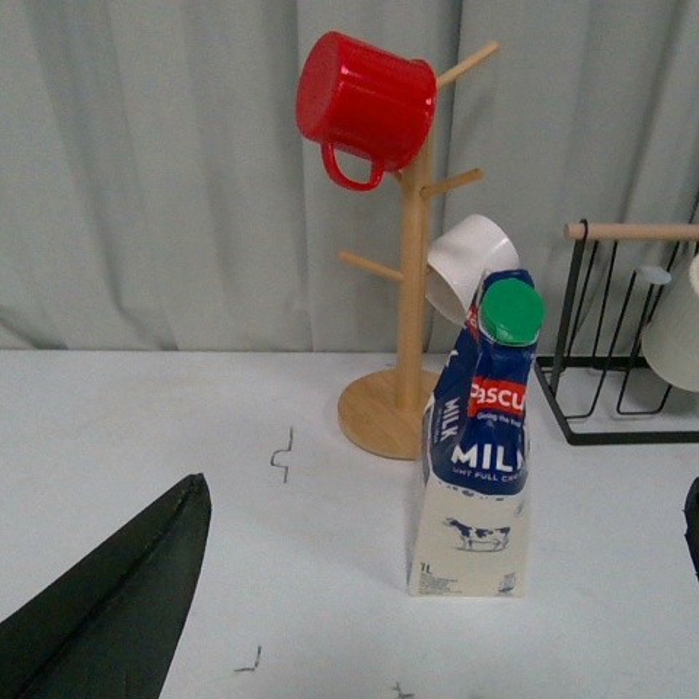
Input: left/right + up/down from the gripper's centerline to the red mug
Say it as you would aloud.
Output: two centimetres left, three centimetres up
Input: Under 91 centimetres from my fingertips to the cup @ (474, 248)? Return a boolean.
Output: true
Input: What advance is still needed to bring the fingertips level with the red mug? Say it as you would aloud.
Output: thirty-one centimetres
